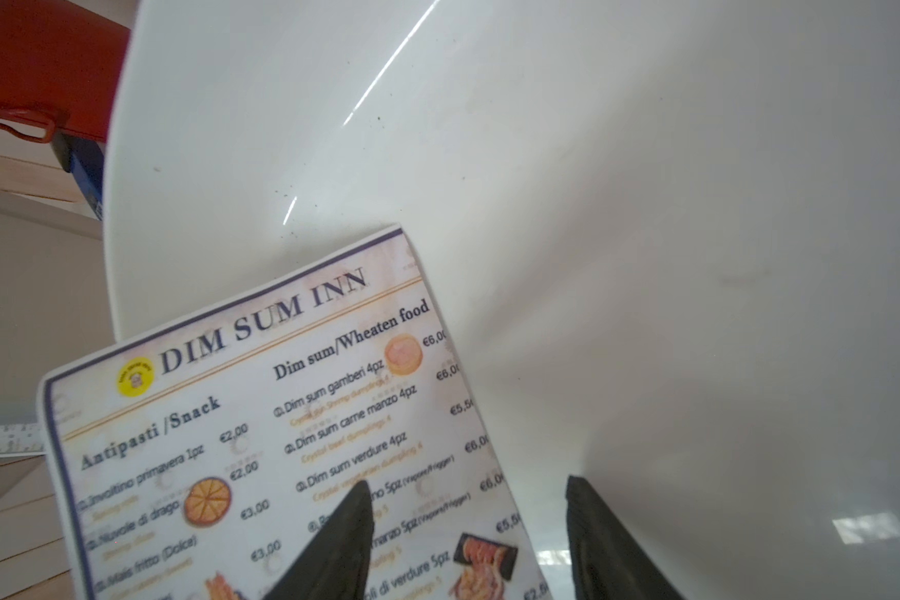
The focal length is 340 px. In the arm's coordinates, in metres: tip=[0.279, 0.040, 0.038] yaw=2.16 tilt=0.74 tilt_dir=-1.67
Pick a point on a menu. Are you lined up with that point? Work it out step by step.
Menu: at (256, 426)
Spot straight below the gripper: (520, 461)
Gap right in the picture ≈ -0.080 m
Gap up in the picture ≈ 0.008 m
Picture right, in the arm's axes = (cos(yaw), sin(yaw)) = (cos(2.16), sin(2.16)) = (-0.556, 0.831)
Picture up, in the arm's axes = (-sin(yaw), cos(yaw)) = (-0.831, -0.556)
Move = gap right × picture right + gap up × picture up = -0.080 × (-0.556, 0.831) + 0.008 × (-0.831, -0.556) = (0.038, -0.071) m
Target = tip + move = (0.279, 0.040) + (0.038, -0.071) = (0.317, -0.031) m
Length of the move = √(0.038² + (-0.071)²) = 0.081 m
Lined up (within 0.02 m)? 0.081 ≥ 0.02, so no
